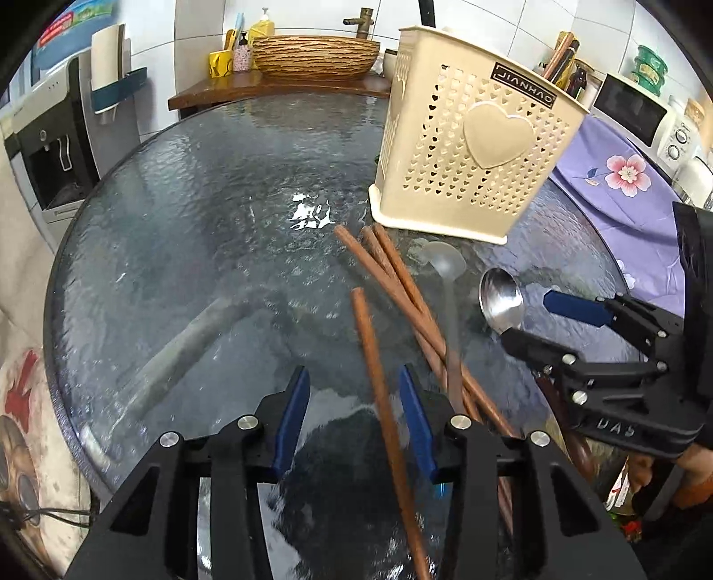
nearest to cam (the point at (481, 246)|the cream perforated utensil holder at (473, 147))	The cream perforated utensil holder at (473, 147)
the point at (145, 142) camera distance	28.0 centimetres
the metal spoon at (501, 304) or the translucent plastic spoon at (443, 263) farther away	The translucent plastic spoon
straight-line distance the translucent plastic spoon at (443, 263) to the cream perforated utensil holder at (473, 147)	9.1 centimetres
